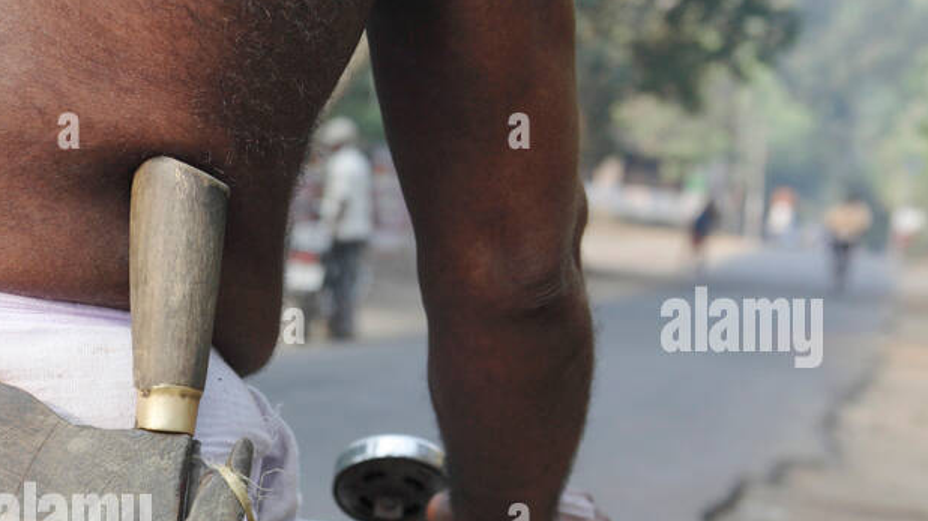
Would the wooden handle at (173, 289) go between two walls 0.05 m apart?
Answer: yep
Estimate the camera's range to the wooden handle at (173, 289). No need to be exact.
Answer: 1.14 m
